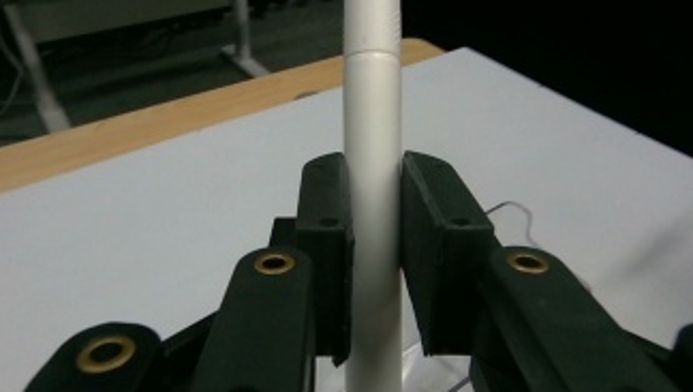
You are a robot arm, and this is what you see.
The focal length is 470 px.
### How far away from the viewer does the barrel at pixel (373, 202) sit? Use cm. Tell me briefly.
Somewhere near 10.6 centimetres.

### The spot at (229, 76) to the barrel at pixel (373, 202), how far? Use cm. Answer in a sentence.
They're about 199.5 centimetres apart.

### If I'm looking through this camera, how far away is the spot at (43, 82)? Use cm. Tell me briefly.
Close to 153.8 centimetres.

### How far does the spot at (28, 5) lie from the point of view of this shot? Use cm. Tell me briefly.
Looks like 149.8 centimetres.

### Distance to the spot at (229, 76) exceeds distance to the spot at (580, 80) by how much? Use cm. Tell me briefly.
111.5 centimetres farther.

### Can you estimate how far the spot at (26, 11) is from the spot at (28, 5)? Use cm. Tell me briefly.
2.2 centimetres

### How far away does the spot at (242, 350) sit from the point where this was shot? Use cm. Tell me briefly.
Estimated at 5.4 centimetres.

